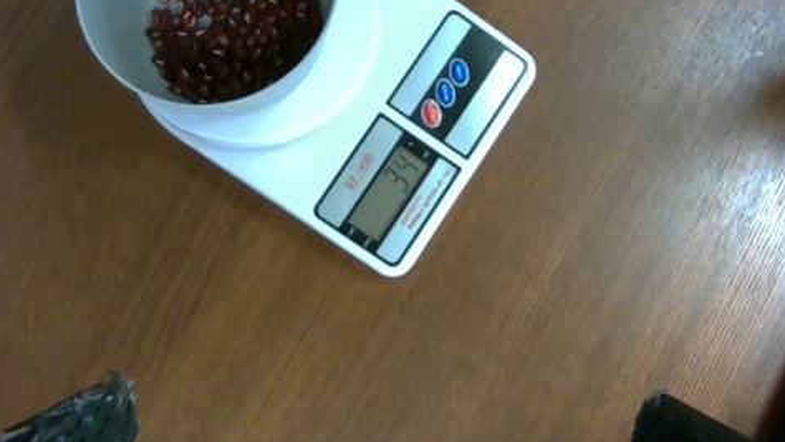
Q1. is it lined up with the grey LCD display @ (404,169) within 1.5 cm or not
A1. No

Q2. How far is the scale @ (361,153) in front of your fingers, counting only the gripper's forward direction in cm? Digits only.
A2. 21.6

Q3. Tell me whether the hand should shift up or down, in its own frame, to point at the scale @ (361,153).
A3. down

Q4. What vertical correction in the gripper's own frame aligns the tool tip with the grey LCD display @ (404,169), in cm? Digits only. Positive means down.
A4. +3.0

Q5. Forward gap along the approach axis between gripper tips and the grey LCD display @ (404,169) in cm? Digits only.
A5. 21.4

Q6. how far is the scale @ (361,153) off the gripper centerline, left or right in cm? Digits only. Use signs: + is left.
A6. +1.7

